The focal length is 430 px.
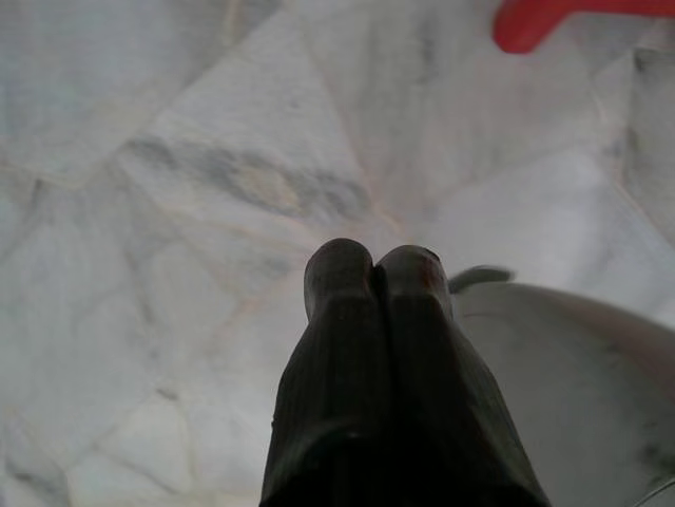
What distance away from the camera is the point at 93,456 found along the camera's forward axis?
66.8 centimetres

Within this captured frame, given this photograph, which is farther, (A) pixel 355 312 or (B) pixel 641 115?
(B) pixel 641 115

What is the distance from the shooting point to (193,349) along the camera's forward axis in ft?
2.162

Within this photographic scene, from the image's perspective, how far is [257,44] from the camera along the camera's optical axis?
65.3 cm

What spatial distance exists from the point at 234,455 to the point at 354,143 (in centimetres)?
50.9

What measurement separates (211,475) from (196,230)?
14.83 inches

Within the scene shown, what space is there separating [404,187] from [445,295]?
0.576 metres

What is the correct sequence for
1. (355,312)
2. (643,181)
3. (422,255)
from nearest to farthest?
(355,312) < (422,255) < (643,181)

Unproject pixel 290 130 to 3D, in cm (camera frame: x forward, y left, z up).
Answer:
(64.9, 7.1, 18.6)

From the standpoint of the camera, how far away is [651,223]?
633 mm

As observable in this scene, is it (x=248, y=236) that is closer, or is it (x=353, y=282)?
(x=353, y=282)

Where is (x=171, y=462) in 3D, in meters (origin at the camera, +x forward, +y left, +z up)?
(0.662, 0.256, -0.321)

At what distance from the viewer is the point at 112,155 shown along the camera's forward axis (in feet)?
2.187

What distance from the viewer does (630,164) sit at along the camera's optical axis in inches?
24.98

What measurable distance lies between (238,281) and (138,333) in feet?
0.580

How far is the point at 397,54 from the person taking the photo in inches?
25.34

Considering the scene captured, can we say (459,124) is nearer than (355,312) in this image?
No

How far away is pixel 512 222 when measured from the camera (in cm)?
63.7

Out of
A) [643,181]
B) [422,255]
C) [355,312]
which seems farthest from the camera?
[643,181]

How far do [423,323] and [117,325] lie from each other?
0.703 meters

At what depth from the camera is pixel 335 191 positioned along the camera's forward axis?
64.6 centimetres

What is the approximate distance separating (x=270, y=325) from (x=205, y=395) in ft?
0.487

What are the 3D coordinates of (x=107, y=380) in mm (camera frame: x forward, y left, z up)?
(667, 358, -197)
